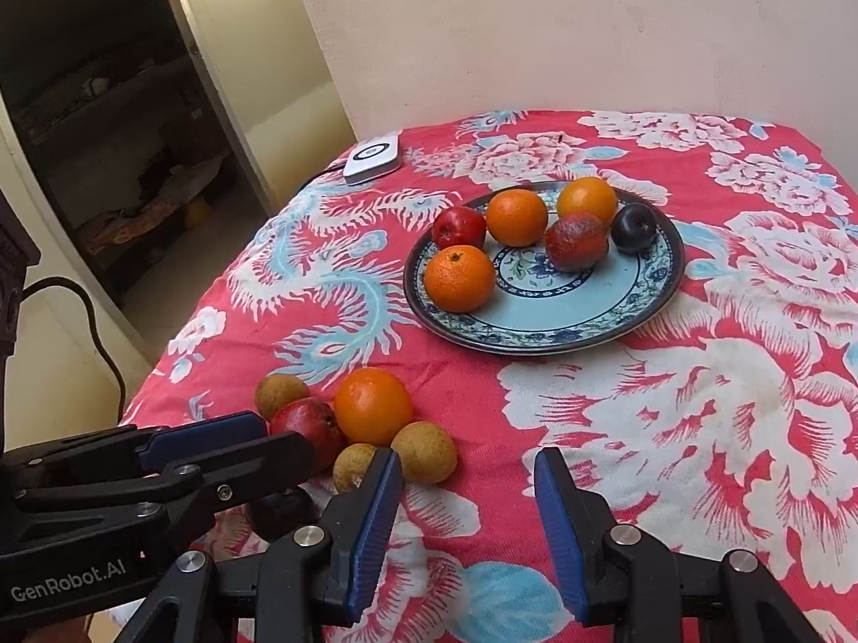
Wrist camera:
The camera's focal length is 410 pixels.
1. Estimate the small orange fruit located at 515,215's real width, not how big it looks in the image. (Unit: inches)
1.3
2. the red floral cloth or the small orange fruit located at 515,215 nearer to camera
red floral cloth
